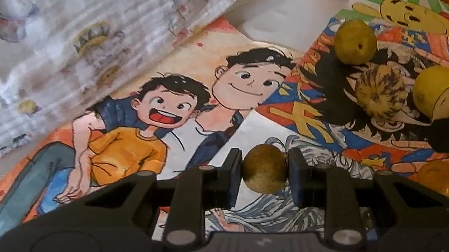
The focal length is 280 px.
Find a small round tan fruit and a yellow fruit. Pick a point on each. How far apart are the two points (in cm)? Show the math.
Small round tan fruit: pixel (265, 165), depth ≈ 13.8 cm
Yellow fruit: pixel (356, 39), depth ≈ 31.1 cm
Gap across the image ≈ 14.0 cm
Depth gap = 31.1 - 13.8 = 17.3 cm
Distance = sqrt(gap across the image^2 + depth gap^2) = sqrt(14.0^2 + 17.3^2) = 22.3 cm
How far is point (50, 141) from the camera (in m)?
0.214
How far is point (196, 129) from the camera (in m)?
0.253
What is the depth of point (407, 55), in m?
0.363
